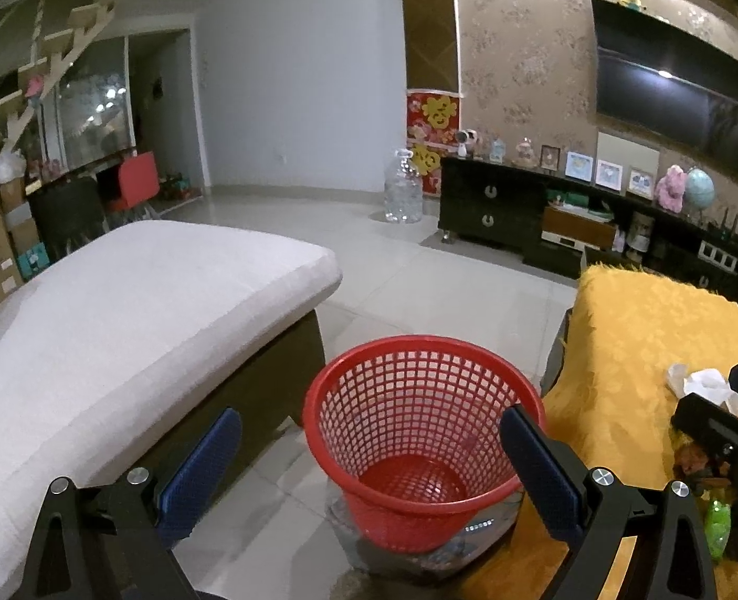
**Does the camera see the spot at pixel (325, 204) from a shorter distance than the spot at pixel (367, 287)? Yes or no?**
no

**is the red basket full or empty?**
it looks empty

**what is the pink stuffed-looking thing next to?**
it's next to a pale blue globe on the long cabinet.

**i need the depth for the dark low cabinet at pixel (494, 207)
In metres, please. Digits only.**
1.36

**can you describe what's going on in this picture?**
it's a living room with a pale tiled floor, a light cushioned seat on the left and a table with a fuzzy yellow cover on the right. a red plastic basket sits in the middle between two black gripper jaws. at the back there's a long dark tv cabinet with framed pictures and ornaments, under a wall-mounted screen.

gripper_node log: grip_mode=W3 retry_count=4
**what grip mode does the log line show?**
the log line shows grip mode W3.

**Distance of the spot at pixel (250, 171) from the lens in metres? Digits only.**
2.77

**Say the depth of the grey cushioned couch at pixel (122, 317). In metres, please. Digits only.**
0.35

